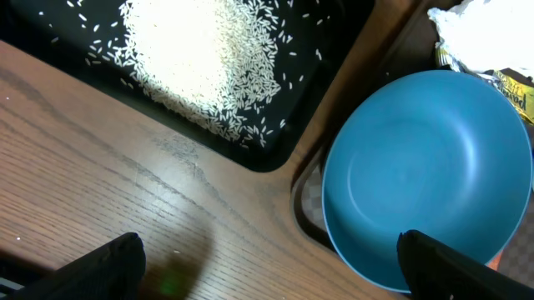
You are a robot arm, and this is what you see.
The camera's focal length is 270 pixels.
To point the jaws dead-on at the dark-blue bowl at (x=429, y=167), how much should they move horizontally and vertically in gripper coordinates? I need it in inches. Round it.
Right 7 inches / down 3 inches
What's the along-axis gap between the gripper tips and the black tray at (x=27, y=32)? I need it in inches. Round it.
7 inches
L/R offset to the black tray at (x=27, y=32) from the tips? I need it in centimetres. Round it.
Left 20 centimetres
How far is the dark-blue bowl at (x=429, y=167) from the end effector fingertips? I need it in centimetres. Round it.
26 centimetres
